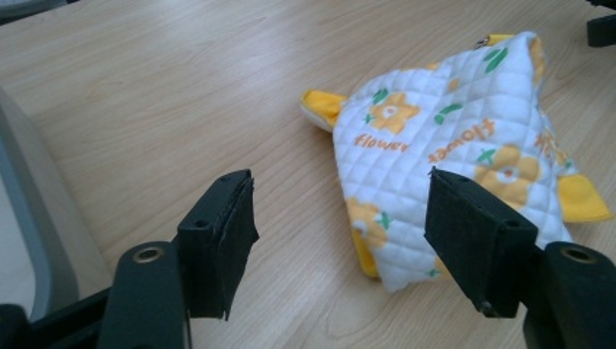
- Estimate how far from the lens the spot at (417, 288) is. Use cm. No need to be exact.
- I'd estimate 18 centimetres.
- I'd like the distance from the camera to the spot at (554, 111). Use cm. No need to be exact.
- Roughly 27 centimetres from the viewpoint.
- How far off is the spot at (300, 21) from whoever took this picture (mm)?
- 353 millimetres or so.
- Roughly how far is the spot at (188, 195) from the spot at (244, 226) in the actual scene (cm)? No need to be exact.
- My estimate is 14 centimetres.
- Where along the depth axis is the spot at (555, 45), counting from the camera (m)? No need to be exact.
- Looks like 0.32 metres.
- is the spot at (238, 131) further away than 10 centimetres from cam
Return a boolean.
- True
